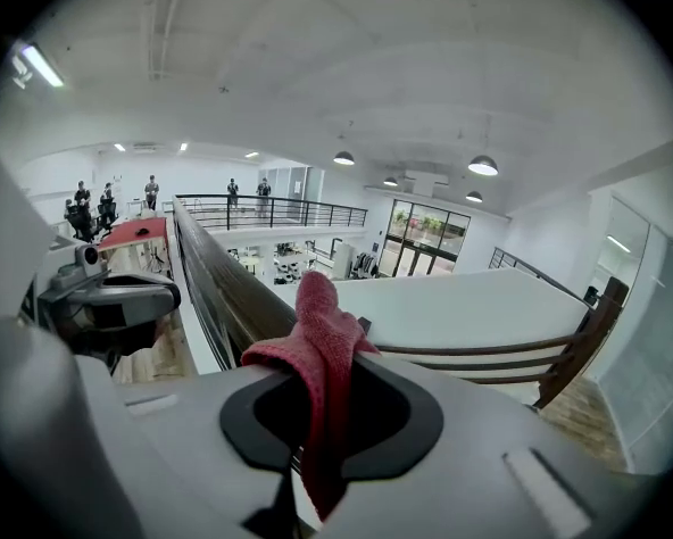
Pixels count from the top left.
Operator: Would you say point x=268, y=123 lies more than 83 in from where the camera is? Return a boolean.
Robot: True
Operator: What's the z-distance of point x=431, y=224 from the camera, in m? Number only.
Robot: 6.096
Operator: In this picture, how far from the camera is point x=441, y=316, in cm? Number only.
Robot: 125.4
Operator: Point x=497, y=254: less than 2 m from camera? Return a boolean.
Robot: False
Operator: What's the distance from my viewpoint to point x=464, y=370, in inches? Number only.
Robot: 44.2
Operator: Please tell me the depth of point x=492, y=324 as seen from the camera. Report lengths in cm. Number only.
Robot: 98.6
